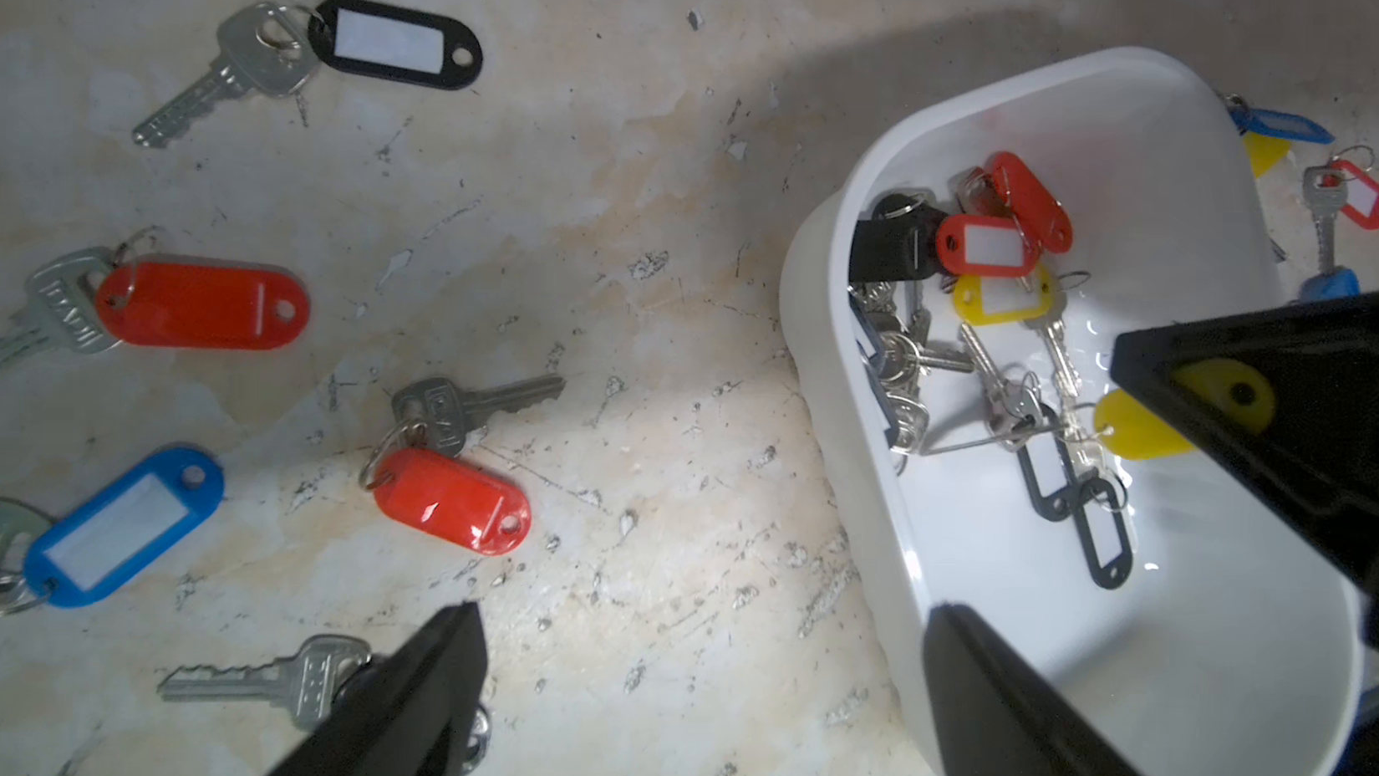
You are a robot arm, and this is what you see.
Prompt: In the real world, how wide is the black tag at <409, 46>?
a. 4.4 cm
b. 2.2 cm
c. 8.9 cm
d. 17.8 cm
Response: b

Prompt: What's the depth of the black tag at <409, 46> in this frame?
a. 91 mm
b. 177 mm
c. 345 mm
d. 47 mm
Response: b

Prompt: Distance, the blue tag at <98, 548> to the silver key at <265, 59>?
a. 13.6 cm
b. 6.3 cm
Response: a

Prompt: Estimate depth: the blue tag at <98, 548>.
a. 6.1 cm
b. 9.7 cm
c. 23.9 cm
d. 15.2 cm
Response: d

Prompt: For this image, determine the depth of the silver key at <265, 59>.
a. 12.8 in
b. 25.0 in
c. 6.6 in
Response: c

